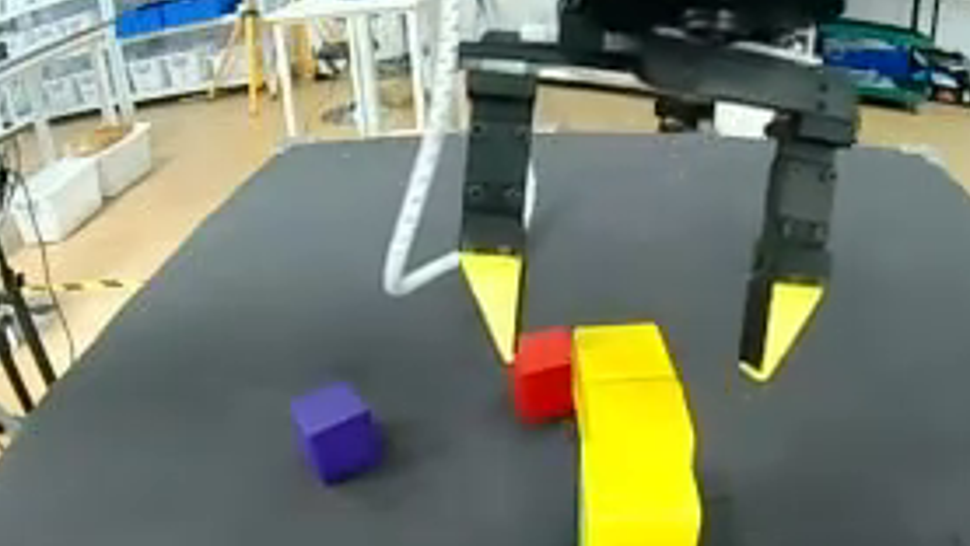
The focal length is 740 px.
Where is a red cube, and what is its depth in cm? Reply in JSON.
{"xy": [544, 355], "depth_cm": 35.3}
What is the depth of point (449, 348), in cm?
40.9
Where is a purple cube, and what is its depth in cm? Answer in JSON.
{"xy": [334, 425], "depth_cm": 31.0}
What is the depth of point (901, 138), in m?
3.10
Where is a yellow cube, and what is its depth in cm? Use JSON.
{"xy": [639, 512], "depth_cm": 19.2}
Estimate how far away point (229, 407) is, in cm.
36.8
